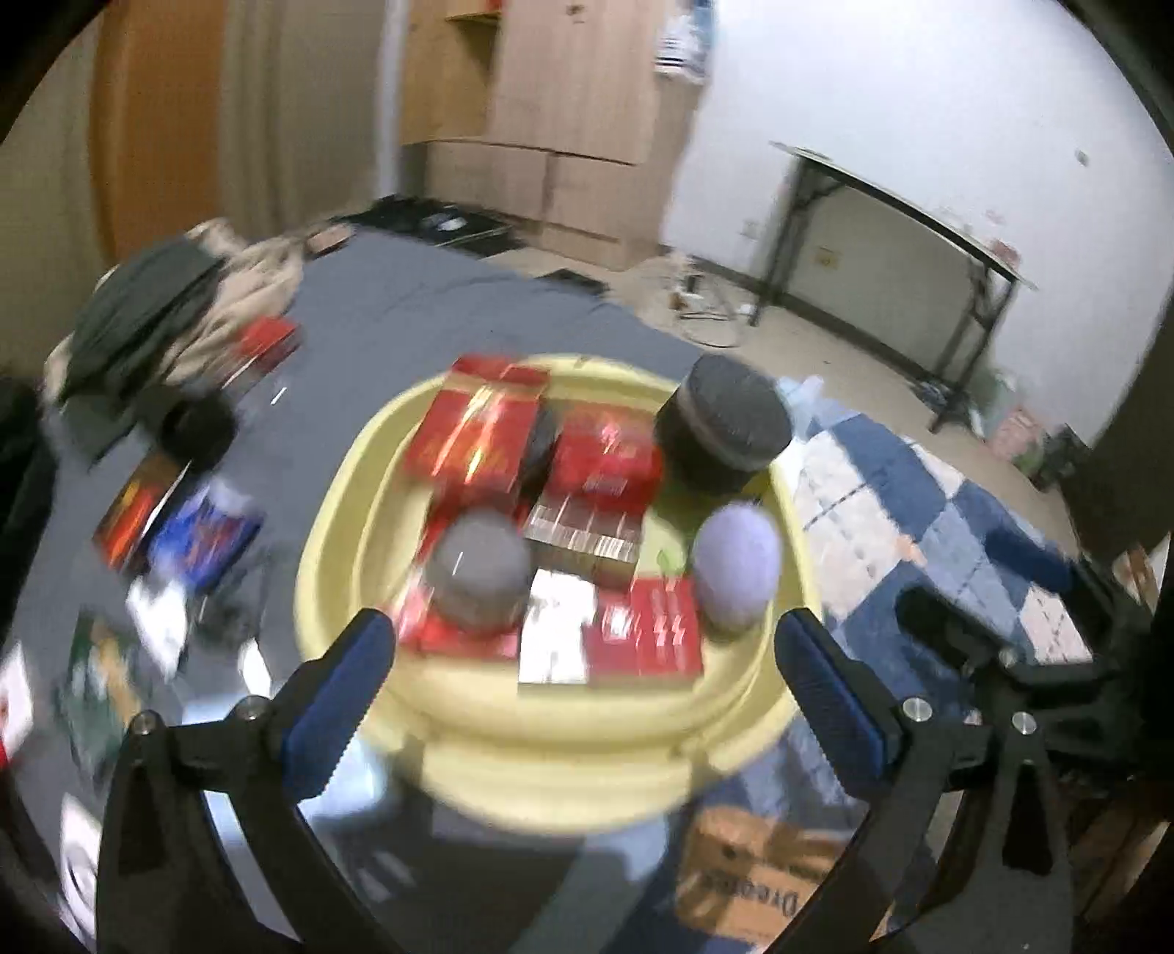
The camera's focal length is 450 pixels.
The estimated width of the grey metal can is 4.4 centimetres.
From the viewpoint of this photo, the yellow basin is 16.3 centimetres away.
